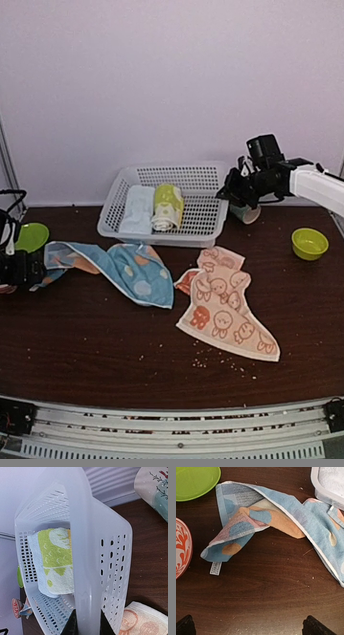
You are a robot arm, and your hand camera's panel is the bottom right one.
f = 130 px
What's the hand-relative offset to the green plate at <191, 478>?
14.2 cm left, 15.4 cm up and 25.3 cm forward to reach the green plate at <191, 478>.
